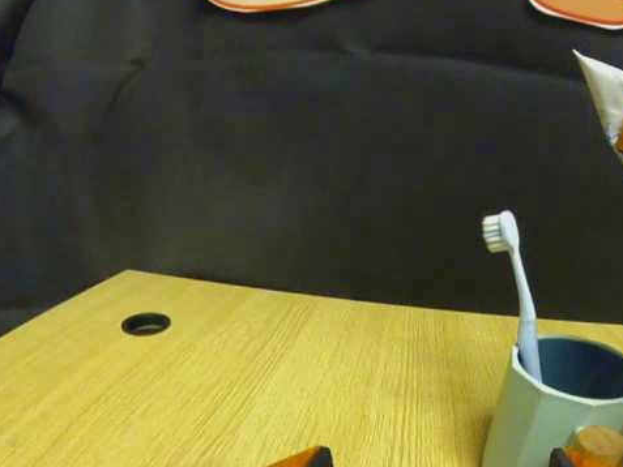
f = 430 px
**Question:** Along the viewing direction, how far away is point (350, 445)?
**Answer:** 10.1 inches

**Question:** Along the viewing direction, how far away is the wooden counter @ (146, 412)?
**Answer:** 11.5 inches

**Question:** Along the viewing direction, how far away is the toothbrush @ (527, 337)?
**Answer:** 7.8 inches

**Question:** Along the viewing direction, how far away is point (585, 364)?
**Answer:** 7.8 inches

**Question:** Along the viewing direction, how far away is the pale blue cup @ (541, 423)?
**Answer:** 6.2 inches

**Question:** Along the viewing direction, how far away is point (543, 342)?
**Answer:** 8.2 inches

